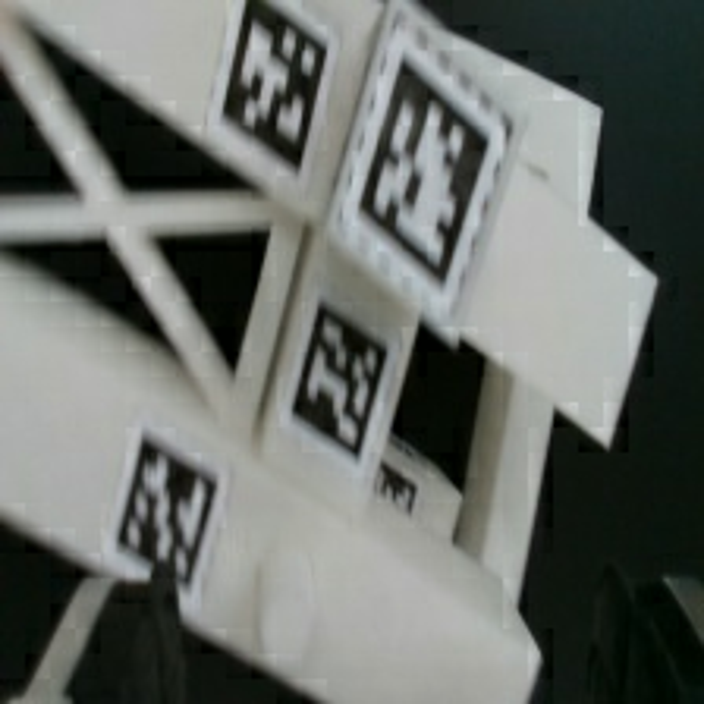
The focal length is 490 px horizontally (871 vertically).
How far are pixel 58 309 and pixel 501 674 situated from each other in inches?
5.31

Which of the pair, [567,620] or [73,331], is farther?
[567,620]

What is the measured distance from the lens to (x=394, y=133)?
0.309 ft

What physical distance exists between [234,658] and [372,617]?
126mm

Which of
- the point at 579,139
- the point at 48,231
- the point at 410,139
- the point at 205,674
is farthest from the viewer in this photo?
the point at 205,674

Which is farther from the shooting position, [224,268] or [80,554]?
[224,268]

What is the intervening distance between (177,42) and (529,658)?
135 mm

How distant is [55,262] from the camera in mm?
211

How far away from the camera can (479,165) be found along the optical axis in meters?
0.097

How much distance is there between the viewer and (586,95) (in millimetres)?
232

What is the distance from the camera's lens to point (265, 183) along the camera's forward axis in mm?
121

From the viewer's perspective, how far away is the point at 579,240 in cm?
13.3

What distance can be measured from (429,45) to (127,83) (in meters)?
0.070

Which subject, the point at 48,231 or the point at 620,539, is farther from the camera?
the point at 620,539

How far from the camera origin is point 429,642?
144mm

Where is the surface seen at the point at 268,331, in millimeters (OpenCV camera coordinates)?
(-24, -2, 134)

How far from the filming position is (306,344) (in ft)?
0.418

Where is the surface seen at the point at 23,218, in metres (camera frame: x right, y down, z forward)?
(-0.081, -0.017, 0.121)

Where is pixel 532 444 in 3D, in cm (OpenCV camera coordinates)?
(7.8, 2.4, 22.0)

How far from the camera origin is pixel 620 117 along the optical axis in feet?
0.771

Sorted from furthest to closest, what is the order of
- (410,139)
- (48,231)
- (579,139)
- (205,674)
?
(205,674) → (579,139) → (48,231) → (410,139)

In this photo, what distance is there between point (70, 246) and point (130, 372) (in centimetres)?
11.1

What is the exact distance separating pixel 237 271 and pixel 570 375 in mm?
142
